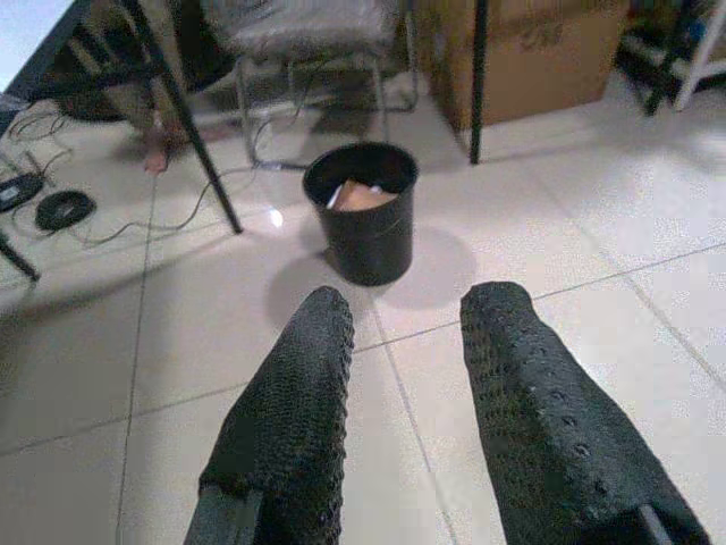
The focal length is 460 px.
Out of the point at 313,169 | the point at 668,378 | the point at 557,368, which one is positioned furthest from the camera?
the point at 313,169

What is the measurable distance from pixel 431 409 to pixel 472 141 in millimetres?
747

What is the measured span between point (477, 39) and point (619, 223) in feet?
1.775

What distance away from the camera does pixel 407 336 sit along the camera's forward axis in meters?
0.958

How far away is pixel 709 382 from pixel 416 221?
68.2 centimetres

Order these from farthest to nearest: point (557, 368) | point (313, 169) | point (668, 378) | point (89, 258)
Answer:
point (89, 258) → point (313, 169) → point (668, 378) → point (557, 368)

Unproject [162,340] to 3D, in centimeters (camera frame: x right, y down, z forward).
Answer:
(-45.2, 14.9, 103.5)

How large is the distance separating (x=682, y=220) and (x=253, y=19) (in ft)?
3.730

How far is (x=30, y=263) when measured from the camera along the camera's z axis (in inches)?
50.46

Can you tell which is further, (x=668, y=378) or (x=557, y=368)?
(x=668, y=378)

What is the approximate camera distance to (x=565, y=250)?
104.4 cm

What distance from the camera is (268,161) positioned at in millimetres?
1434

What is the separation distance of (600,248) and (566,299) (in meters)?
0.173

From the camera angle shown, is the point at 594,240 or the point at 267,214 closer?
the point at 594,240

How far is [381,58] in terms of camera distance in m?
1.080

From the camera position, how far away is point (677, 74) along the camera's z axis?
1.288 meters

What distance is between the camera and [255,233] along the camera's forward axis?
1233 millimetres

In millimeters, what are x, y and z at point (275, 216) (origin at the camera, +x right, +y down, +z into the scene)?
(-245, -156, 1269)

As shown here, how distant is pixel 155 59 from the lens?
2.897 feet

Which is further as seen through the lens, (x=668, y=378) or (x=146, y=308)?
(x=146, y=308)

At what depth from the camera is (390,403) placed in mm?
869

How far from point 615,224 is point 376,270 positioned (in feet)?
1.888

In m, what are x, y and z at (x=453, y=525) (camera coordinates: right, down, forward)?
(0.139, 0.393, 0.720)
